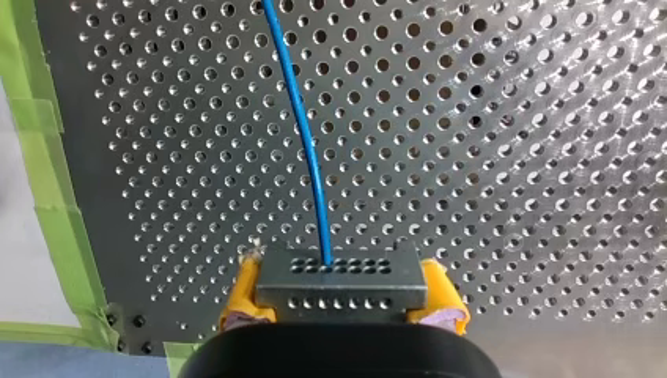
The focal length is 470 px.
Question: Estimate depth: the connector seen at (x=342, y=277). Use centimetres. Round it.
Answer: 11cm

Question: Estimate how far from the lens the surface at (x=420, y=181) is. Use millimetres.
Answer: 339mm

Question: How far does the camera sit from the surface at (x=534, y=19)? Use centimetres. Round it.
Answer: 29cm

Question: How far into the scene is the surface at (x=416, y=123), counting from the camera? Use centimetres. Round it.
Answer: 33cm

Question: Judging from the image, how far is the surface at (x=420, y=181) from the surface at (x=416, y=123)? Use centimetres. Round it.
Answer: 4cm

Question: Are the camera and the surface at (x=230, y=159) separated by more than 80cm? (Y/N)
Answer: N

